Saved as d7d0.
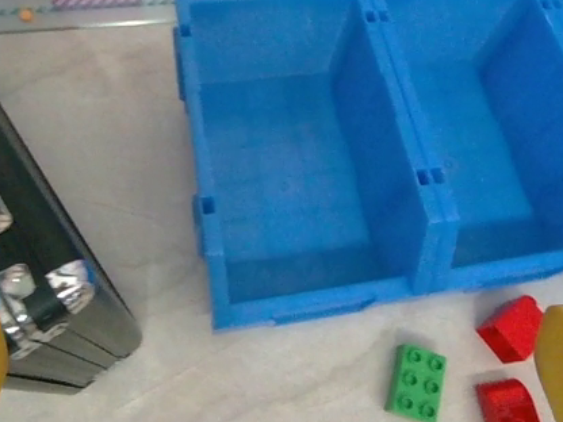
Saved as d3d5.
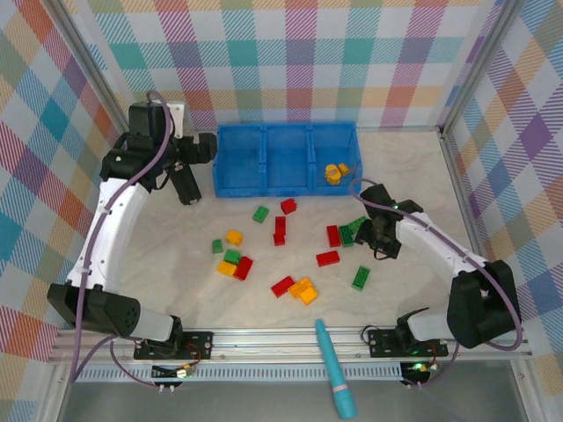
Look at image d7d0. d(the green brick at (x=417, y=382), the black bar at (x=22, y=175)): 30.6 centimeters
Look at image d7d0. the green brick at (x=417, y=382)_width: 3.7 centimeters
